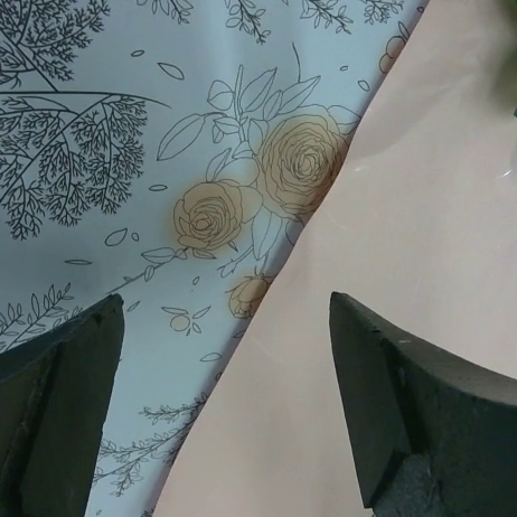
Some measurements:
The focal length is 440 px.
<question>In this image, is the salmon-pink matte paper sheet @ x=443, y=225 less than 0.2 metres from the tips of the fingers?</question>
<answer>yes</answer>
